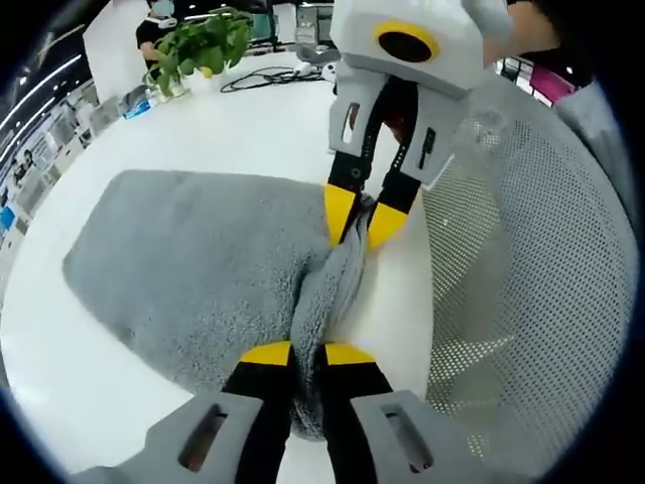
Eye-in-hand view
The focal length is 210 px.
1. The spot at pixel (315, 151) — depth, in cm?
About 24 cm.
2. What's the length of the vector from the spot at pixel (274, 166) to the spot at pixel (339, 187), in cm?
About 12 cm.
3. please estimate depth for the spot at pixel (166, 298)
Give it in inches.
About 5 in.
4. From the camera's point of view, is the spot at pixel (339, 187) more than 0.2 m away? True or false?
False.
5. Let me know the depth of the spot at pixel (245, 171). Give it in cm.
About 22 cm.
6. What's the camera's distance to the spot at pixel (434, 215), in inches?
About 7 in.
